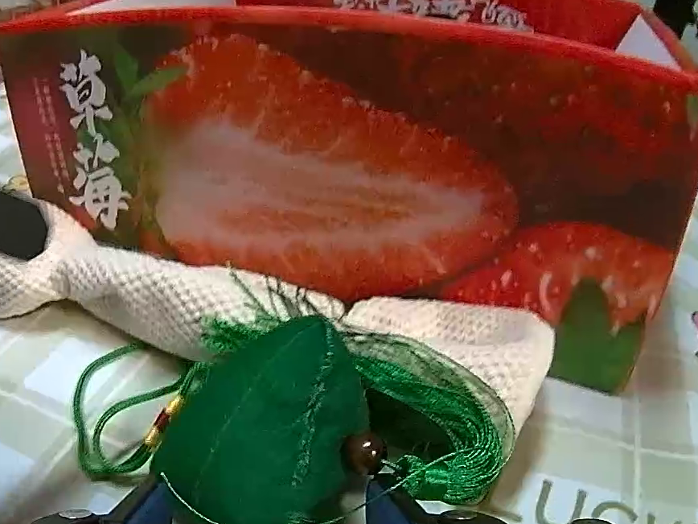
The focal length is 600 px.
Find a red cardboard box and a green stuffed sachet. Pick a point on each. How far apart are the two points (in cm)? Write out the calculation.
Red cardboard box: pixel (347, 129), depth ≈ 19.9 cm
Green stuffed sachet: pixel (249, 452), depth ≈ 12.8 cm
Gap across the image ≈ 10.3 cm
Depth gap = 19.9 - 12.8 = 7.1 cm
Total distance = sqrt(gap across the image^2 + depth gap^2) = sqrt(10.3^2 + 7.1^2) = 12.5 cm
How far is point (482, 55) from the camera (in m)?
0.160
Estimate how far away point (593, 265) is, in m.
0.184
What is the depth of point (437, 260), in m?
0.215
